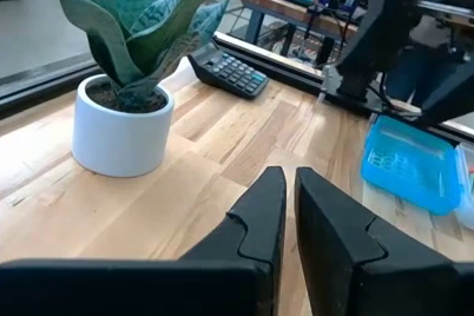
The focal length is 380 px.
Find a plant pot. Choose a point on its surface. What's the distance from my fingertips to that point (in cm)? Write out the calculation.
Where the fingertips would meet: at (296, 187), depth ≈ 11.0 cm
Plant pot: at (118, 138), depth ≈ 37.3 cm
Forward = object depth - fingertip depth = 37.3 - 11.0 = 26.3 cm
Right of the fingertips ≈ -14.9 cm
Down from the fingertips ≈ -0.2 cm
Total distance = sqrt(forward^2 + right^2 + down^2) = sqrt(26.3^2 + (-14.9)^2 + (-0.2)^2) = 30.2 cm
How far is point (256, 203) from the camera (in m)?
0.080
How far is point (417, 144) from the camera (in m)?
0.697
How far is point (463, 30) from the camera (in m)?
0.299
